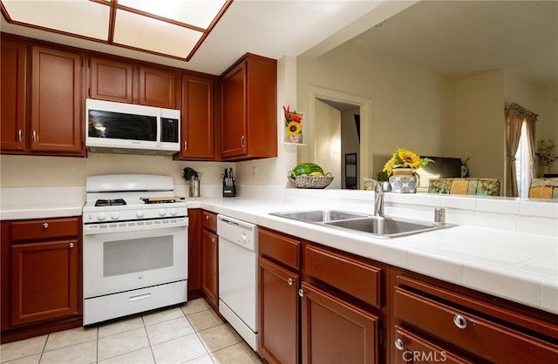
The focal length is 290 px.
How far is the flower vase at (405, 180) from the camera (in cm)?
162.6
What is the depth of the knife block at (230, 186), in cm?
313.7
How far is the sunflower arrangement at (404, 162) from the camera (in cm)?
168.2
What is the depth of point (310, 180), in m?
2.338
